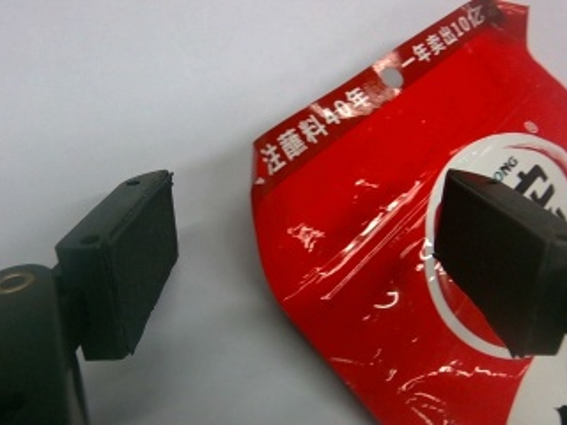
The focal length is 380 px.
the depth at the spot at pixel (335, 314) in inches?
about 3.8 inches

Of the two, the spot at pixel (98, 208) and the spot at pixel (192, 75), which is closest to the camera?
the spot at pixel (98, 208)

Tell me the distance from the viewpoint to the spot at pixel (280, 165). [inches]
about 4.0 inches

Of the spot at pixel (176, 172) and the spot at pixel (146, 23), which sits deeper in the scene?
the spot at pixel (146, 23)

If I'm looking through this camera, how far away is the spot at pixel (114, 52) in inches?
about 5.0 inches

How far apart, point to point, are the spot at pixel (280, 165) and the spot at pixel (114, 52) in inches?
about 2.9 inches

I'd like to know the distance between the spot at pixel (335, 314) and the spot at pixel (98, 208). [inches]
about 2.4 inches

